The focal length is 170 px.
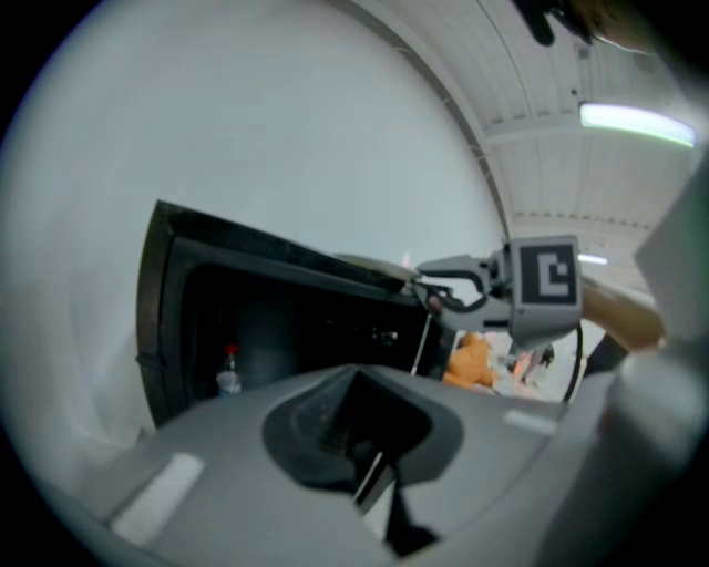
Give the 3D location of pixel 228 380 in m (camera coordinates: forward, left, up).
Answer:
(0.312, 0.308, -0.234)

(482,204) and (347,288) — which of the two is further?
(482,204)

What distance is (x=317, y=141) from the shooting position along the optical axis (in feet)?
1.457

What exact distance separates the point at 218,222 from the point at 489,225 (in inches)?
92.45

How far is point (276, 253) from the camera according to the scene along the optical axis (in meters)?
0.128

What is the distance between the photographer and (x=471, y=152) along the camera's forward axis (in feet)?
4.070

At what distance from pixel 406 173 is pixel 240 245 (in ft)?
2.789

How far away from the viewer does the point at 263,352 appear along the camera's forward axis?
1.353ft

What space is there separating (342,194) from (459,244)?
1009mm

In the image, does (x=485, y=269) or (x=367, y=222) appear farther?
(x=367, y=222)

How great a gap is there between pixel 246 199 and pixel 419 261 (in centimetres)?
78.8

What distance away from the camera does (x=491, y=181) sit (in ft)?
5.016

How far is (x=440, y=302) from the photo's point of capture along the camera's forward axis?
172 mm

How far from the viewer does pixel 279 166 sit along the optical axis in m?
0.398

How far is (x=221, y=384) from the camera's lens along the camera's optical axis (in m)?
0.300

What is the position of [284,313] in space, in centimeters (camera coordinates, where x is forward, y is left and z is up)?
(44.0, 20.2, -8.5)

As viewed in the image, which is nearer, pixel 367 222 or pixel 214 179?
pixel 214 179

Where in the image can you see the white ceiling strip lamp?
[641,123]
